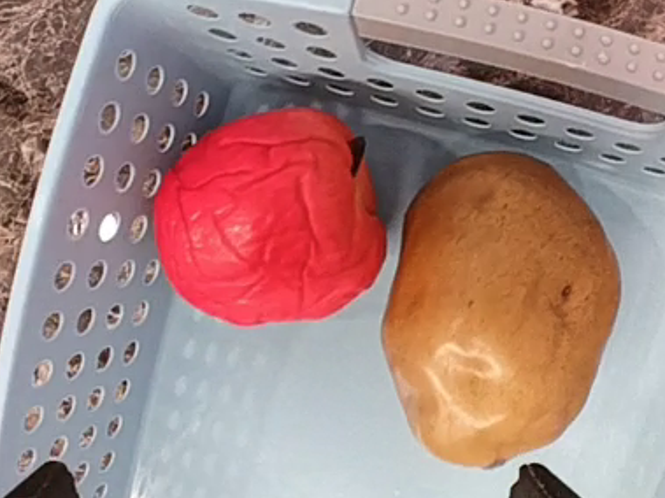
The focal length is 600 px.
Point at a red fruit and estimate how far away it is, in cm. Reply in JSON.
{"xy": [271, 235], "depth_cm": 14.8}
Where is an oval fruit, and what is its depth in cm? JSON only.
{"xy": [506, 291], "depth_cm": 14.1}
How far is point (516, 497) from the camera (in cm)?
9.1
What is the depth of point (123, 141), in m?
0.16
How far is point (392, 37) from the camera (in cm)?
13.2
